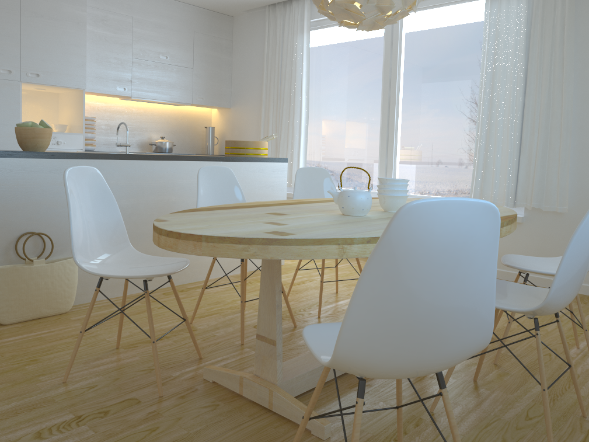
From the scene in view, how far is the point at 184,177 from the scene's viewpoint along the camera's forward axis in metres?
3.75

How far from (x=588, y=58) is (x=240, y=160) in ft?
8.99

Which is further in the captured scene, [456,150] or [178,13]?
[178,13]

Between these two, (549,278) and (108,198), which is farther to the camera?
(549,278)

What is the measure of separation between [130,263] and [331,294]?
5.55 ft

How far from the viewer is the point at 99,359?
2447mm

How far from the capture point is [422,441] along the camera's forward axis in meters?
1.85

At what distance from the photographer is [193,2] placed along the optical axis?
19.1 ft

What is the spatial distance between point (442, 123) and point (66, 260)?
3362mm

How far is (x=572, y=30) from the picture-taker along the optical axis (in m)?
3.78

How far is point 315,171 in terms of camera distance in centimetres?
363

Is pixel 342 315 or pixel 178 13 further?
pixel 178 13

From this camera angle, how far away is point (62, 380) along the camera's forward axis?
223cm

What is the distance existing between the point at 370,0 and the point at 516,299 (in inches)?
54.4

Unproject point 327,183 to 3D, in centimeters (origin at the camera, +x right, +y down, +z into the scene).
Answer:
(24, -27, 365)

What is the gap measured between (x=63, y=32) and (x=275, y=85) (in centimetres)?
226

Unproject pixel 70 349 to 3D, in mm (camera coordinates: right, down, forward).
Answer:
(-1092, 623, 2560)

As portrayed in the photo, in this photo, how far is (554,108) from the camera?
12.8 feet

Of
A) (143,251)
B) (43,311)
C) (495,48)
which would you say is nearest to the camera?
(43,311)

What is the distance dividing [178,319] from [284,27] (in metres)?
3.87

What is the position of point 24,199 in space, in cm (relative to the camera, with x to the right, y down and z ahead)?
(-155, -12, 296)

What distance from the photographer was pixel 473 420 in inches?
79.1

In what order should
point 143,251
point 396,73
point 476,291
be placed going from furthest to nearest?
point 396,73, point 143,251, point 476,291
